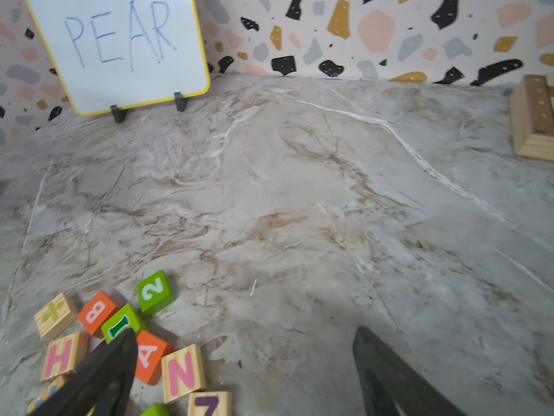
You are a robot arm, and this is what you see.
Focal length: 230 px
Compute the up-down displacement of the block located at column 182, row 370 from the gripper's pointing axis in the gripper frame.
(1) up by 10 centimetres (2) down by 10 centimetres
2

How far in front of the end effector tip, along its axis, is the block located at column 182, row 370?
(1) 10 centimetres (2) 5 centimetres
2

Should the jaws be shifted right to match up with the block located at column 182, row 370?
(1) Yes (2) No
2

